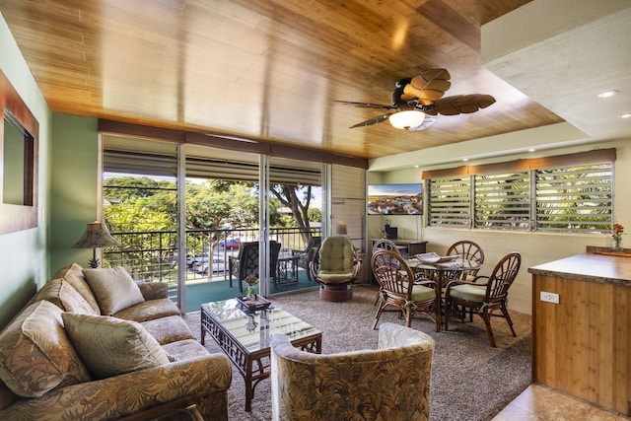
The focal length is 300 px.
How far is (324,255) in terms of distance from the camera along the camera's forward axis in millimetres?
5012

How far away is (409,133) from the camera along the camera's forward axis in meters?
4.14

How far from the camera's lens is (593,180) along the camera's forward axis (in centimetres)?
379

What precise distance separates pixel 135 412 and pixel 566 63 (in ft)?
9.18

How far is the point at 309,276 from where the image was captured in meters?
5.76

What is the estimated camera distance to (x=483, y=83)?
249cm

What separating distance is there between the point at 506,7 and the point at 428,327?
10.6ft

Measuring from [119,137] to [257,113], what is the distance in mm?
1853

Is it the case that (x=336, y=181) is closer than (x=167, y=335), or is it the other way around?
(x=167, y=335)

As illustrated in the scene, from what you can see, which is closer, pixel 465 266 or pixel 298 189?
pixel 465 266

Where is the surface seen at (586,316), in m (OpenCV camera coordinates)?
(1.99, 0.78, 2.23)

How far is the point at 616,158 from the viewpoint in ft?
11.7

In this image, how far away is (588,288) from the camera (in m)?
2.23

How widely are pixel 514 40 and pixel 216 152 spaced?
179 inches

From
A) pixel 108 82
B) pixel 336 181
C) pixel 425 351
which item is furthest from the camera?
pixel 336 181

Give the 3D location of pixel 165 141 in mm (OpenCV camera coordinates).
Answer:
(-1968, -903, 3975)

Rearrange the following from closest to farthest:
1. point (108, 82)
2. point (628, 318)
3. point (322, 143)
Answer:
point (628, 318)
point (108, 82)
point (322, 143)

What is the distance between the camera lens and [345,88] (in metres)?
2.64

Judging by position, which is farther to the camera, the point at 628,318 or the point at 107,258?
the point at 107,258

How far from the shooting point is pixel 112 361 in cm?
135

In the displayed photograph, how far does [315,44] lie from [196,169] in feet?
12.3

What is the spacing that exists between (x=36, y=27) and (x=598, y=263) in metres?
4.53

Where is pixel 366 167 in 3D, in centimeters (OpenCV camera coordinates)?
(102, -87, 609)
